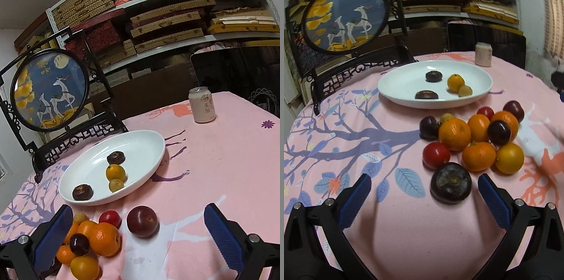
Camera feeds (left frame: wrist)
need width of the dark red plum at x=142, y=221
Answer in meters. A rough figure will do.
0.04 meters.

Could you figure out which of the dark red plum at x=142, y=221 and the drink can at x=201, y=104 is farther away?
The drink can.

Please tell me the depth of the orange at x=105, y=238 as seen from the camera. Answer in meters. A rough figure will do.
0.17 meters.

